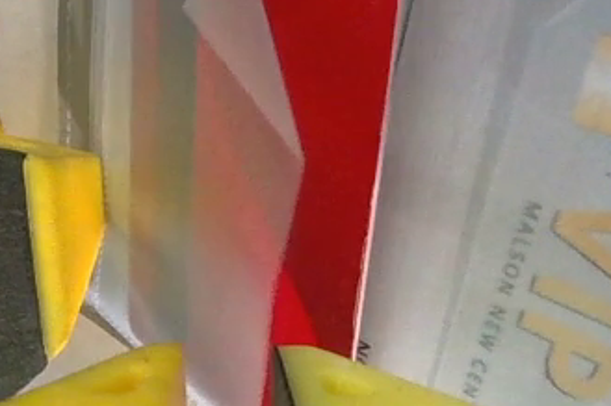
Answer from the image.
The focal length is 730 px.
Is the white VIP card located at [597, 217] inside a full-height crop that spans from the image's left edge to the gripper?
no
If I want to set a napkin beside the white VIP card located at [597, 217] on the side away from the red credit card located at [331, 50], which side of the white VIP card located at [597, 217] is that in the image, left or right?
right
